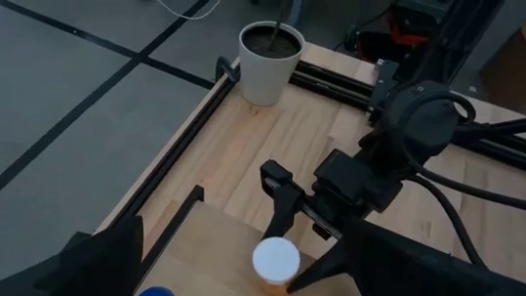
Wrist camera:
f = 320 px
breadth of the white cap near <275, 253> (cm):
4.4
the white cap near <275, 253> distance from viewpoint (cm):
30.7
